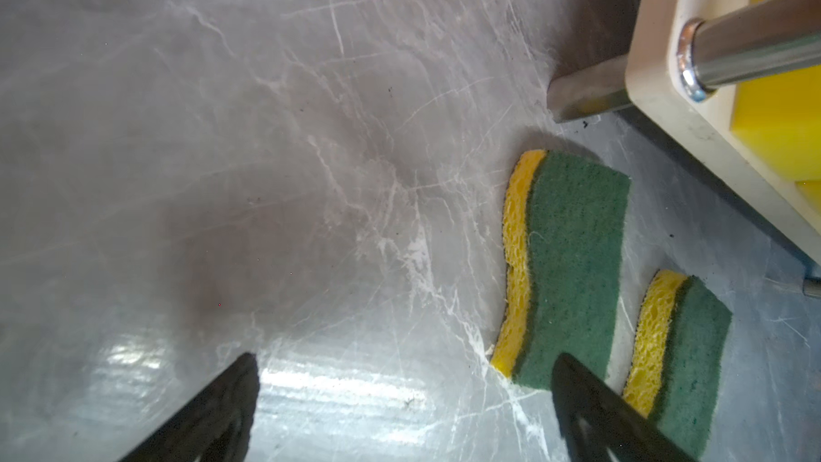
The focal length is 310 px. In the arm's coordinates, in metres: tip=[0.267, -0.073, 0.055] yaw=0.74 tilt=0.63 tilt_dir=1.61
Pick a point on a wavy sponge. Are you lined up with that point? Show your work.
Wavy sponge: at (567, 196)
Where the gripper would land if it went straight down: (359, 320)
Gap right in the image ~ 0.102 m
Gap up in the image ~ 0.052 m
Image right, in the arm's axes = (cos(yaw), sin(yaw)) = (cos(0.74), sin(0.74)) = (0.738, 0.674)
Image up, in the arm's axes = (-sin(yaw), cos(yaw)) = (-0.674, 0.738)
Move = gap right * image right + gap up * image up = 0.102 * (0.738, 0.674) + 0.052 * (-0.674, 0.738) = (0.040, 0.107) m
Goal = tip + move = (0.267, -0.073) + (0.040, 0.107) = (0.307, 0.034) m
Distance to move = sqrt(0.040**2 + 0.107**2) = 0.114 m
Lined up (within 0.02 m)? 0.114 >= 0.02, so no
